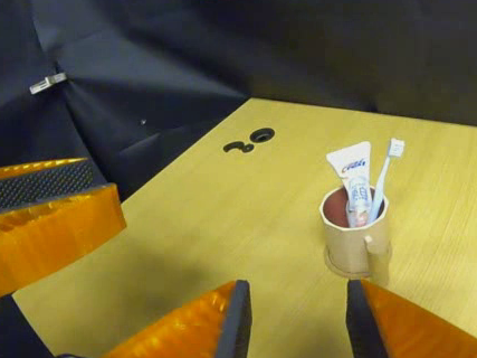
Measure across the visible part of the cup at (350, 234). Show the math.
True size ≈ 7.1 cm
Opposite edges: (325, 236), (388, 233)
Apparent size = sqrt((388 - 325)^2 + (236 - 233)^2) = 63 px
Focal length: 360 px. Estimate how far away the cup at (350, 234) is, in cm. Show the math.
Distance = focal length * true size / apparent size = 360 * 7.1 / 63 = 40.6 cm
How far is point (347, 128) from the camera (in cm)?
70.8
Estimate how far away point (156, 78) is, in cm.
80.8
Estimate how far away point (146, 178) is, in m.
0.994
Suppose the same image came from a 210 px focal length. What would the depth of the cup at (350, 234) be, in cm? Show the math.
Distance = focal length * true size / apparent size = 210 * 7.1 / 63 = 23.7 cm
